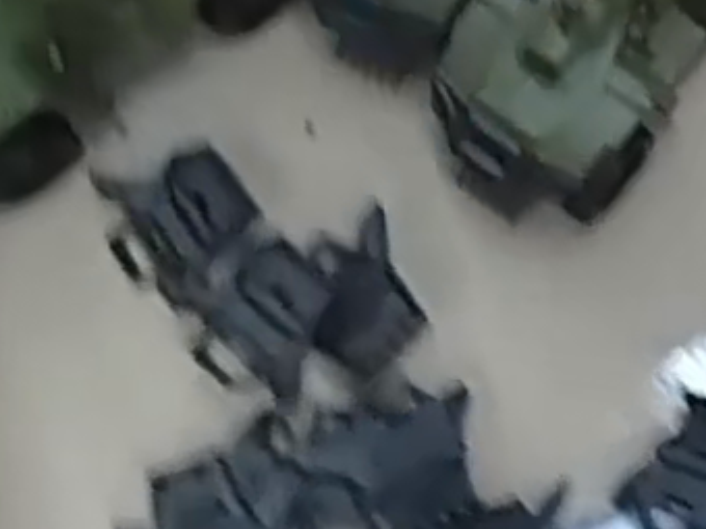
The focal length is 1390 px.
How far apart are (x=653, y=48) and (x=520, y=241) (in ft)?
0.306

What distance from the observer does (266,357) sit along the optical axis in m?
0.548

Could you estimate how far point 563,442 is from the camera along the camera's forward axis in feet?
1.743

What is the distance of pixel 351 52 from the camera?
22.83 inches

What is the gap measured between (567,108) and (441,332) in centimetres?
10.6

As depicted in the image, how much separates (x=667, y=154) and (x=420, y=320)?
4.68 inches

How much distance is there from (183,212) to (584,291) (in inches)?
6.39

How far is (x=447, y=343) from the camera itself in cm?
54.7

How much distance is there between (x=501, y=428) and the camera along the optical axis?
1.760 ft

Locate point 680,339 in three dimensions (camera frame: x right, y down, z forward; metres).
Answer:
(0.128, 0.030, 0.538)

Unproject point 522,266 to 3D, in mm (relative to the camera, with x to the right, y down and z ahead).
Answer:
(67, 1, 549)

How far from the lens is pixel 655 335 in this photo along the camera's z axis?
539mm

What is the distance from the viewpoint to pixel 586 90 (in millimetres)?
495

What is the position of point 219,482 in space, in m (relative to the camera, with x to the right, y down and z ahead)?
(-0.045, 0.076, 0.515)

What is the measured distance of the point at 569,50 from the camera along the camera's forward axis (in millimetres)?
490

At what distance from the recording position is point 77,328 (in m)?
0.582

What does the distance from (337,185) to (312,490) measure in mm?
130

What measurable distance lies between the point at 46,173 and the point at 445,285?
169mm
